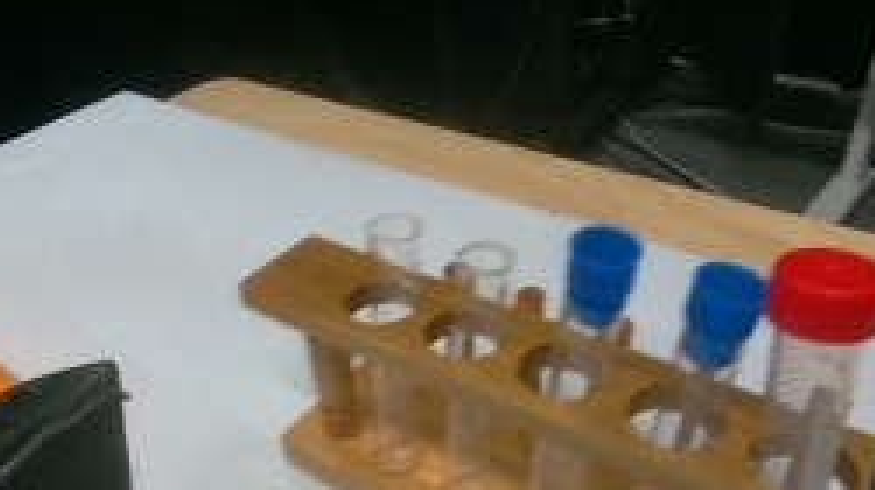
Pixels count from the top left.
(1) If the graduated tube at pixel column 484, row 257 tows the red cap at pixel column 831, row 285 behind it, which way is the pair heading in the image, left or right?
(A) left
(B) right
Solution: A
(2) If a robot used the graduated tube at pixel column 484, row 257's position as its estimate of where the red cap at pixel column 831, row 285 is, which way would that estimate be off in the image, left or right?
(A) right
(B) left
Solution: B
